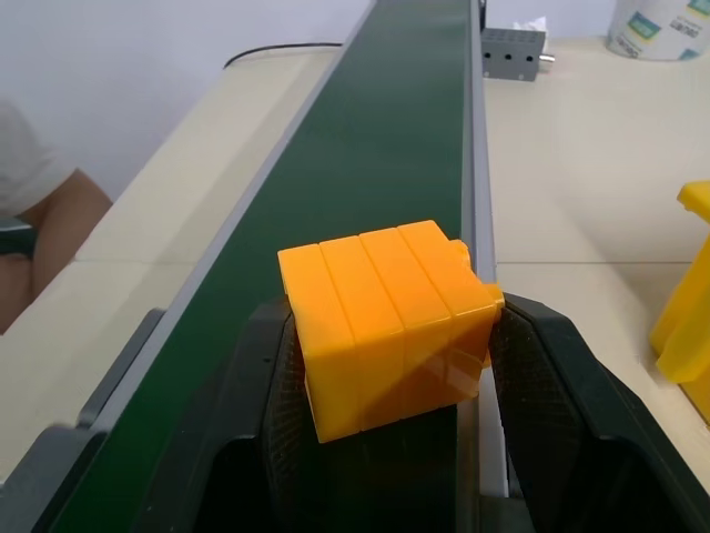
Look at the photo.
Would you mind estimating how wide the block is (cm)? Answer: About 4.2 cm
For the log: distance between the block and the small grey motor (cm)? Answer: About 41.3 cm
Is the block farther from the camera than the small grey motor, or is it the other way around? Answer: The small grey motor
